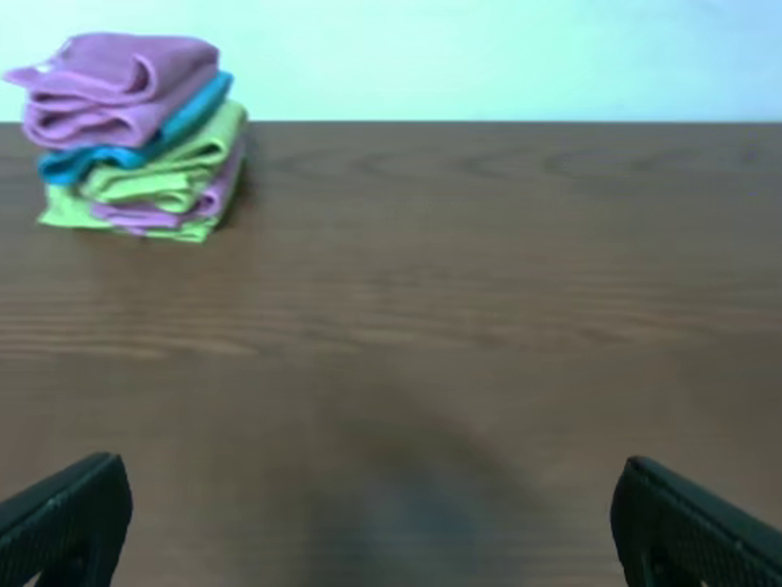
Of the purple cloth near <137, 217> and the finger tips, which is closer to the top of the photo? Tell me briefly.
The purple cloth near <137, 217> is closer to the top edge than the finger tips.

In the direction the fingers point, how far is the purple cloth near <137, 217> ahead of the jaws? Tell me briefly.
Close to 14in.

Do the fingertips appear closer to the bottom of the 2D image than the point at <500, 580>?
No.

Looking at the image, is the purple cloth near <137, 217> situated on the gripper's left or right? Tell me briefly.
Left for the purple cloth near <137, 217>.

